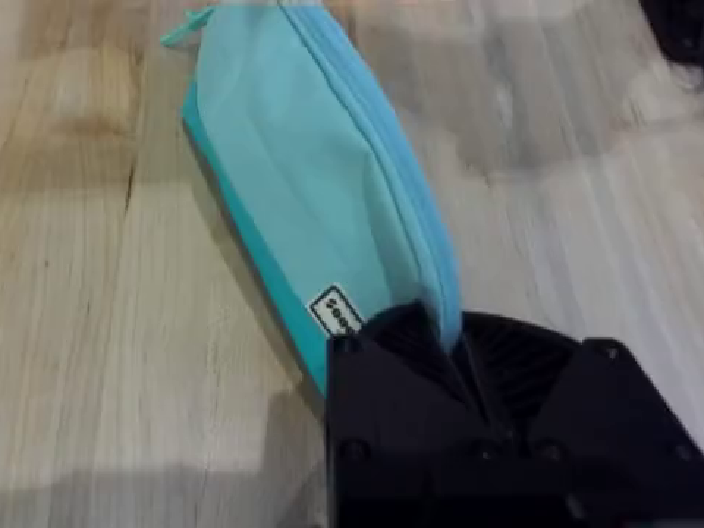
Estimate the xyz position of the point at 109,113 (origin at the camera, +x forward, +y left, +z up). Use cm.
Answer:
(29.5, 13.7, 8.5)

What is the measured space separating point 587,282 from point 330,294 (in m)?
0.180

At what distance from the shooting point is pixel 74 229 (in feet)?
0.855

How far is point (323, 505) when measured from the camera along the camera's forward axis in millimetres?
232

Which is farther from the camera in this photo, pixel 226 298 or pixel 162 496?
pixel 226 298

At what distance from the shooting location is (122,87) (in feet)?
0.997

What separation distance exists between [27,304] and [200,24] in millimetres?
198

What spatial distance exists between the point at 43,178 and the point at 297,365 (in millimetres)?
164

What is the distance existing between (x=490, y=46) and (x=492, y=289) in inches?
7.60

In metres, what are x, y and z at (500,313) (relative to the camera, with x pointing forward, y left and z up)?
(0.294, -0.080, -0.027)

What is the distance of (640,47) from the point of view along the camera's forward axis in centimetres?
42.8

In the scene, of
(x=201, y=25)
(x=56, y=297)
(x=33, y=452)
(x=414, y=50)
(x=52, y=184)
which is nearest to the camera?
(x=33, y=452)

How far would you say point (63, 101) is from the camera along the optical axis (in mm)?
291

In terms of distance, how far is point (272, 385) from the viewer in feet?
0.820

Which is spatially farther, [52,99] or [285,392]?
[52,99]

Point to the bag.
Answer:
[301, 154]

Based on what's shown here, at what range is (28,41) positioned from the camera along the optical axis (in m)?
0.303

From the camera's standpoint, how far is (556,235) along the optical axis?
12.90 inches
